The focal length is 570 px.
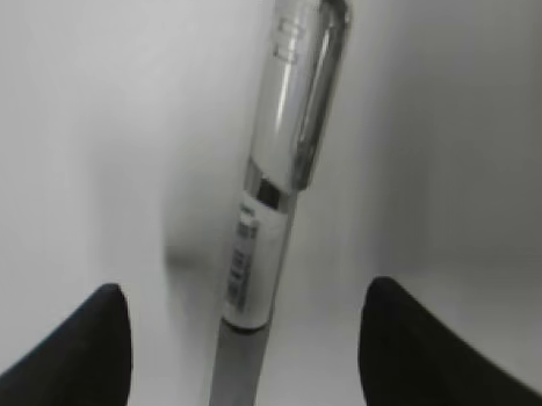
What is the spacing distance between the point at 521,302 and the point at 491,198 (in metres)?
0.028

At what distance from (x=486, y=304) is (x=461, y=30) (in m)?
0.064

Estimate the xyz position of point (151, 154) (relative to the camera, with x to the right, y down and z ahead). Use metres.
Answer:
(-0.027, -0.011, 0.127)

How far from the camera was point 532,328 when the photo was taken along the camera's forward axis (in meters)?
0.140

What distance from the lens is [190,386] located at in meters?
0.150

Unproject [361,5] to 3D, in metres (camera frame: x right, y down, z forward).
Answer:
(0.018, -0.039, 0.115)

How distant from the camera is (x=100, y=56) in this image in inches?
4.73

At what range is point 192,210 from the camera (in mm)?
132

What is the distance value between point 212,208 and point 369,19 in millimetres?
53

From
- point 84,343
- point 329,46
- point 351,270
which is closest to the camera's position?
point 84,343

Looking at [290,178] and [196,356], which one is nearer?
[290,178]

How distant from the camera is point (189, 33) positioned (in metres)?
0.118

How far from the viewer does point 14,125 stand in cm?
12.6

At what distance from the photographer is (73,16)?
0.117 m

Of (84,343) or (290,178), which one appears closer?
(84,343)

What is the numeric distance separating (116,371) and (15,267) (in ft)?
0.160

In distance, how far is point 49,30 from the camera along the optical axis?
11.9cm

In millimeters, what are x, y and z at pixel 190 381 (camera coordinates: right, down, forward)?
(-21, 47, 150)

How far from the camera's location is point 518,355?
0.470 ft

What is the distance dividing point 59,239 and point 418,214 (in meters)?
0.085

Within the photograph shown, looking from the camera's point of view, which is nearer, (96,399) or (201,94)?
(96,399)

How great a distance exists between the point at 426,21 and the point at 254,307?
72 mm

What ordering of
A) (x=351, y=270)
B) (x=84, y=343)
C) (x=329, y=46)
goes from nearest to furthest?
1. (x=84, y=343)
2. (x=329, y=46)
3. (x=351, y=270)
